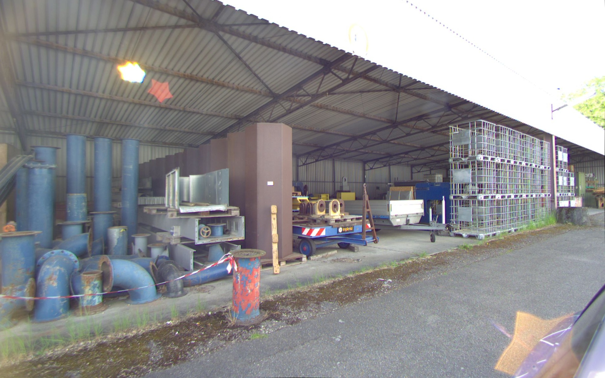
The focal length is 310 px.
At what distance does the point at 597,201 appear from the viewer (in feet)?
86.8

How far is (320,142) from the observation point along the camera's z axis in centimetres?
2031

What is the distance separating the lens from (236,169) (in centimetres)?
679

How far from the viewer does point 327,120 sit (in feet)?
51.7

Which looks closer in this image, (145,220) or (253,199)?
(253,199)

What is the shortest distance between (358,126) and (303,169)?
7.19m

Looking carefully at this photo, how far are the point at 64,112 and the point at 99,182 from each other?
26.9ft

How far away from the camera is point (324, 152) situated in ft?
77.8

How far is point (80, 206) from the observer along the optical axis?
18.8 feet

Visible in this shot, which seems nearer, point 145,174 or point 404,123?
point 145,174

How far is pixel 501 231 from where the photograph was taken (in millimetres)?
9685

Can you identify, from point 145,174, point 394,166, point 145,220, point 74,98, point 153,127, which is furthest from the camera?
point 394,166

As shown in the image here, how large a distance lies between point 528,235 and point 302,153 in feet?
49.1

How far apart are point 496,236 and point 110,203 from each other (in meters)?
10.3

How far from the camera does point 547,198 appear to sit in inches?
563

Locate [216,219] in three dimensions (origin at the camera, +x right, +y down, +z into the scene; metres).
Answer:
(-1.69, 0.67, 6.42)

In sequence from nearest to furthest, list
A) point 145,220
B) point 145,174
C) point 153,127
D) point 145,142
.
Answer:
1. point 145,220
2. point 145,174
3. point 153,127
4. point 145,142

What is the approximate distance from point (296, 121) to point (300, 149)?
252 inches

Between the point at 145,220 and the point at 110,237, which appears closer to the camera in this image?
the point at 110,237

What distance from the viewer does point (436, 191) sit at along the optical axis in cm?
1107

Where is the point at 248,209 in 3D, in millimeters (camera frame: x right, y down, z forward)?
(-984, 465, 6171)

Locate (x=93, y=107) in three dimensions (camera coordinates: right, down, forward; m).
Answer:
(-7.79, -2.86, 11.87)

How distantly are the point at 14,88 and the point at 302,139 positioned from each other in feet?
42.9
